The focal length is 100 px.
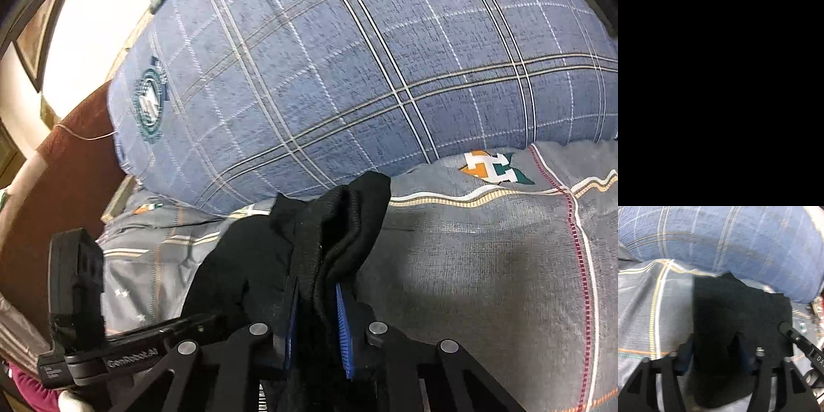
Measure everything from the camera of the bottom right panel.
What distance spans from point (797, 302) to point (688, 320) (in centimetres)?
52.5

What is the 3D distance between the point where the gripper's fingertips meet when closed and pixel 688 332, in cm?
4.8

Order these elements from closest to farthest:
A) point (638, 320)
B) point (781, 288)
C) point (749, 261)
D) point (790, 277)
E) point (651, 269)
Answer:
point (638, 320)
point (651, 269)
point (749, 261)
point (790, 277)
point (781, 288)

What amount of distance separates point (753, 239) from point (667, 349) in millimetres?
322

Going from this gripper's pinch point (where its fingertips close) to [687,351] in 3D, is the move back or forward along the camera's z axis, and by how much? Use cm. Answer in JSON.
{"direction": "back", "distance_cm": 5.0}

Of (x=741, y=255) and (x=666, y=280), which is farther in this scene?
(x=741, y=255)

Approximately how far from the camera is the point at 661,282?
0.165 metres

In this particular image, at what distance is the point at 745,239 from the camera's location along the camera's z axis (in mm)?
215

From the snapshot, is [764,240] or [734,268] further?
[734,268]

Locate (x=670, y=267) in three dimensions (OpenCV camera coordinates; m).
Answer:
(-0.116, -0.097, 0.190)

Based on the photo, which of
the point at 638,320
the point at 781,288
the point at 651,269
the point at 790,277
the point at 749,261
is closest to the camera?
the point at 638,320

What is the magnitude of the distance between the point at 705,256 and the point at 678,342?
0.231 meters

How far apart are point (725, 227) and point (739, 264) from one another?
125 mm

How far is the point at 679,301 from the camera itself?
0.163 metres

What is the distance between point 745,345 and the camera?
0.091 m

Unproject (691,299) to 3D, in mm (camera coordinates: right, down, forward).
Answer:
(-54, -19, 173)

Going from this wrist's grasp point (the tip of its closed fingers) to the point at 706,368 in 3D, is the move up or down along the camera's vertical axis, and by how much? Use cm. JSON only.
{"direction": "down", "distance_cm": 4.0}

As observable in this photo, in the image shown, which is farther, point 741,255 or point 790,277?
point 790,277

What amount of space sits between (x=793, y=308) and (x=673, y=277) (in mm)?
445

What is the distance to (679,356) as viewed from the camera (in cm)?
7.2

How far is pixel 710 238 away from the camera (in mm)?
202

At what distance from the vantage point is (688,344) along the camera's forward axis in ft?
0.299

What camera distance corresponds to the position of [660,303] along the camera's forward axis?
5.73 inches

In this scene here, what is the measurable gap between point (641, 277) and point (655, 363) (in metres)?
0.173

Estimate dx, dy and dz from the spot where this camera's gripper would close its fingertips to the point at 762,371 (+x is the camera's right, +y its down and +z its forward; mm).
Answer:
(35, 8, -74)

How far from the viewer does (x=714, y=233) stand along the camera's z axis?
19.4 centimetres

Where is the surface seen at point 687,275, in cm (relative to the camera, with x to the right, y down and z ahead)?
(-7.3, -7.5, 20.0)
